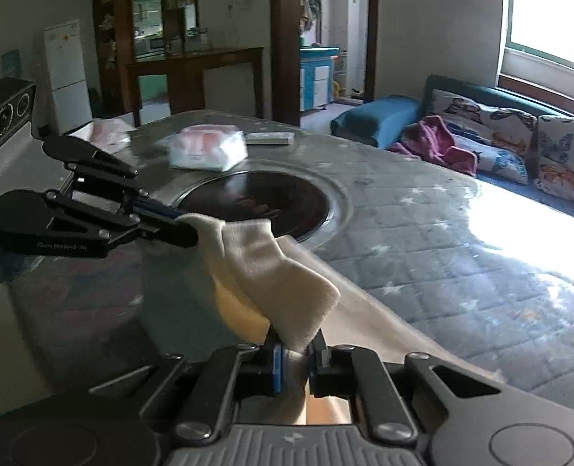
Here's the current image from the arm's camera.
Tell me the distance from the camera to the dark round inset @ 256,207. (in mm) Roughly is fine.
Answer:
501 mm
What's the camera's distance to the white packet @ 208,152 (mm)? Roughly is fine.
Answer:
582 mm
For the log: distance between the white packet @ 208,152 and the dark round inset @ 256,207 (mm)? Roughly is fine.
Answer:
163 mm
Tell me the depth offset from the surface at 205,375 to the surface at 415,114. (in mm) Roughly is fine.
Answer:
1617 mm
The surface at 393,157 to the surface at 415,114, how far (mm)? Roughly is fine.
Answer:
1242 mm
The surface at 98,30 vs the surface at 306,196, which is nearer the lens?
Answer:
The surface at 306,196
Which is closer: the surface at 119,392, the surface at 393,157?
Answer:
The surface at 119,392
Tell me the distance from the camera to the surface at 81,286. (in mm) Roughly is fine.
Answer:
354 mm
